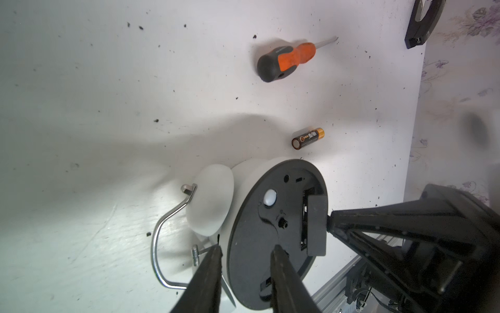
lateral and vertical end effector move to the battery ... Right: 7.4 centimeters; up: 0.8 centimeters
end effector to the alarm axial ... 3.1 centimeters
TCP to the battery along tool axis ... 13.6 centimeters
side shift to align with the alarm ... Right: 2.0 centimeters
